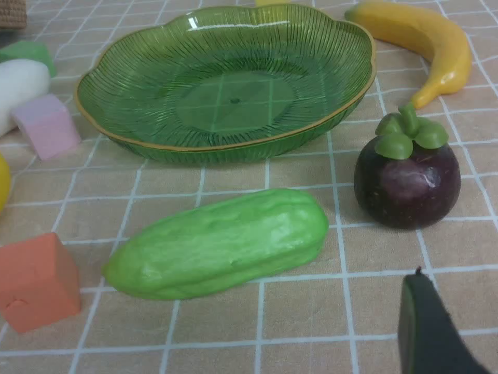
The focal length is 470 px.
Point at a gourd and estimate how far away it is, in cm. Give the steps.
Pixel: (232, 242)
Opposite edges: (105, 279), (325, 216)
Size in the image = sqrt((325 - 105)**2 + (279 - 216)**2) = 229 px
Actual size ~ 12.4 cm
Distance = focal length * actual size / size in the image = 470 * 12.4 / 229 = 25.4 cm
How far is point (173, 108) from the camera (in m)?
0.427
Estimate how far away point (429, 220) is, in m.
0.275
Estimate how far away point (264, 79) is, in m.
0.454
